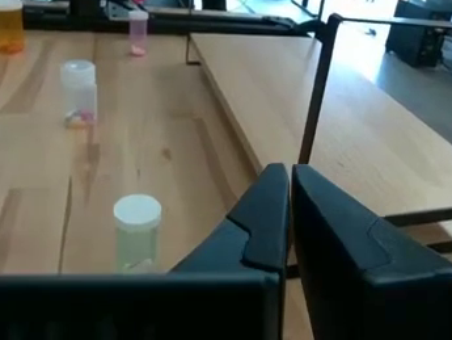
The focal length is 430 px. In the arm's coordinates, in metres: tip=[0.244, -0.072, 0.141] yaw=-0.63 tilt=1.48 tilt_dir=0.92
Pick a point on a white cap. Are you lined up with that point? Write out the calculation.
White cap: pixel (135, 208)
Spot straight below the gripper: below the picture
Error right in the picture ≈ -0.066 m
Error up in the picture ≈ 0.107 m
Picture right, in the arm's axes = (cos(yaw), sin(yaw)) = (cos(-0.63), sin(-0.63)) = (0.808, -0.589)
Picture up, in the arm's axes = (-sin(yaw), cos(yaw)) = (0.589, 0.808)
Move = error right × picture right + error up × picture up = -0.066 × (0.808, -0.589) + 0.107 × (0.589, 0.808) = (0.010, 0.125) m
Goal = tip + move = (0.244, -0.072) + (0.010, 0.125) = (0.254, 0.053) m
Length of the move = √(0.010² + 0.125²) = 0.125 m
Lined up (within 0.02 m)? 0.125 ≥ 0.02, so no
